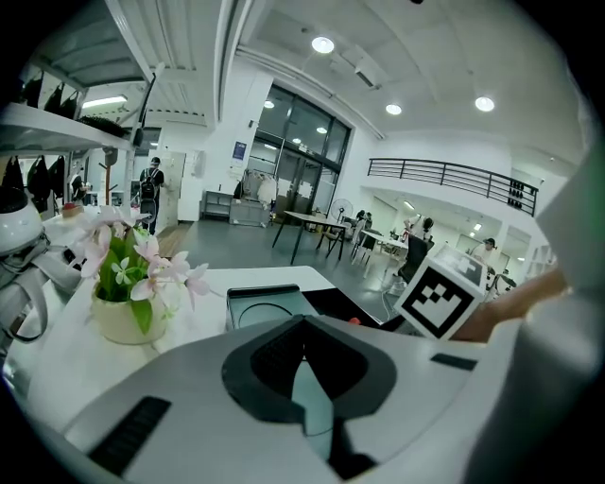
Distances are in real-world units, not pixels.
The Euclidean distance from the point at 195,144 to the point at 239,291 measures 4.38 metres.
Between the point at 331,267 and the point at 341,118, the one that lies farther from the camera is the point at 341,118.
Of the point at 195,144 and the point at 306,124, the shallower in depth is the point at 195,144.
